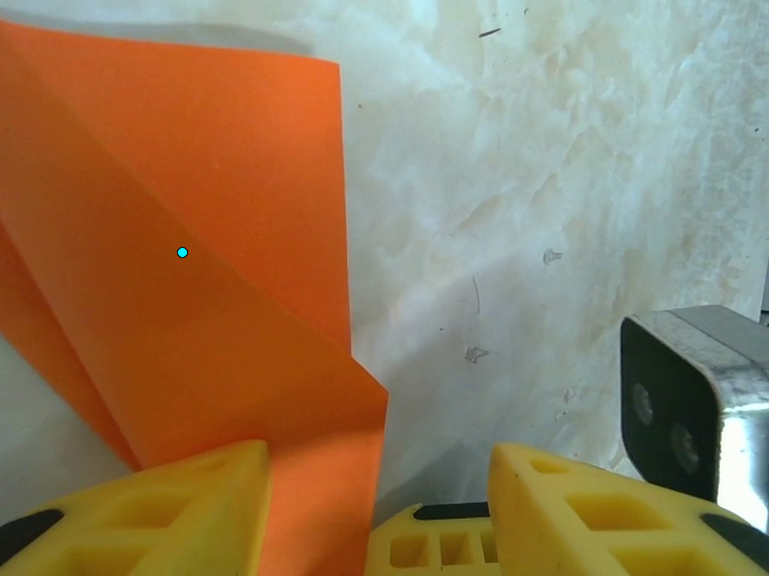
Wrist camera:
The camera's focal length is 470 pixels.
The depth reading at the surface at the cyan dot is 7.9 cm.
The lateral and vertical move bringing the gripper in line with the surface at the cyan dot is 3.4 cm left and 4.3 cm up.
